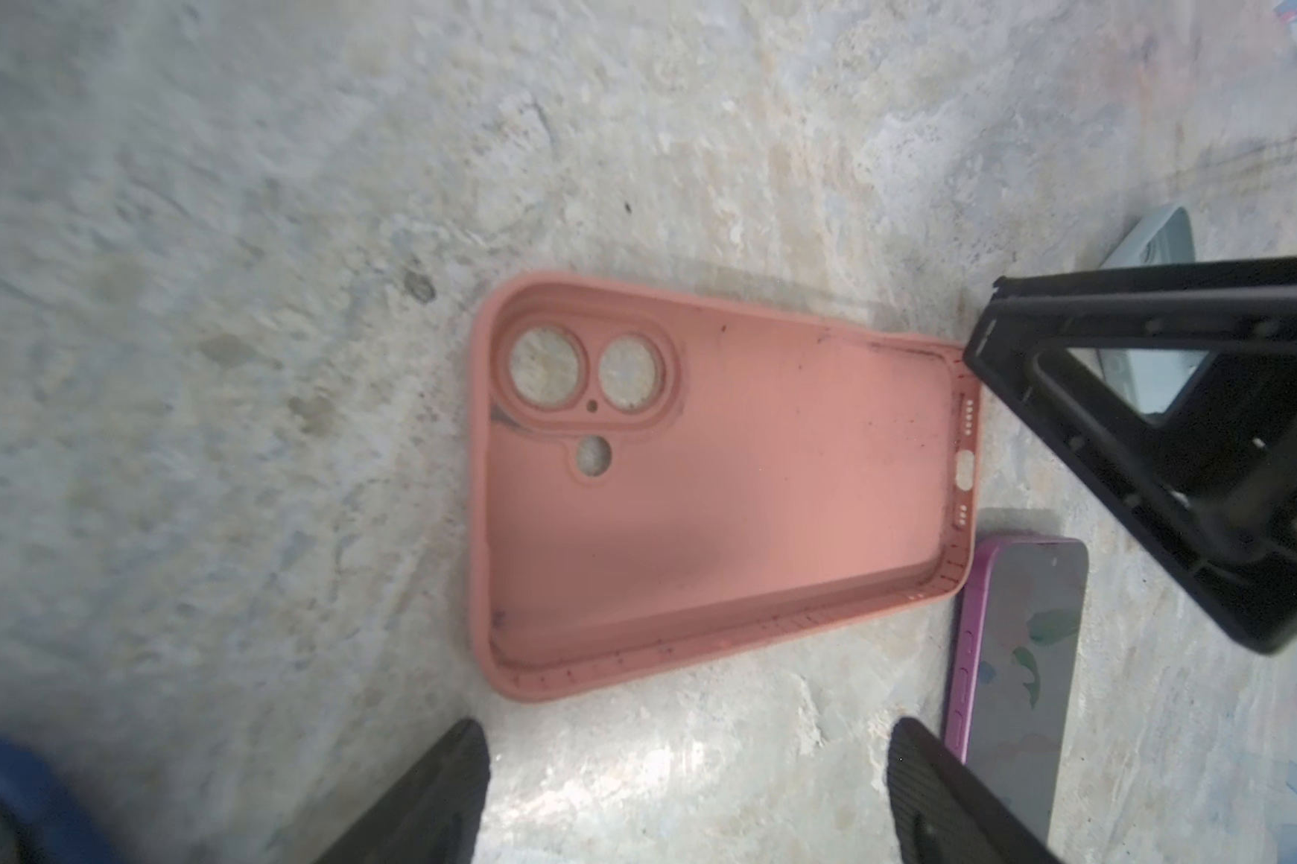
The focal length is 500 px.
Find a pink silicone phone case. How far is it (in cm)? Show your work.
Position in the image: (713, 495)
Edge pixels: (725, 302), (725, 655)
Size in the image = 655 − 302 = 353 px
Real size ≈ 7.8 cm
Distance from the camera = focal length × real size / size in the image = 500 × 7.8 / 353 = 11.0 cm
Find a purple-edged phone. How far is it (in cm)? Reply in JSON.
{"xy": [1014, 641], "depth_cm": 18.0}
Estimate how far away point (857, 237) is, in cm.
14.0
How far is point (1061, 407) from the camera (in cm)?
11.8
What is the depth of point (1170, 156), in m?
0.24
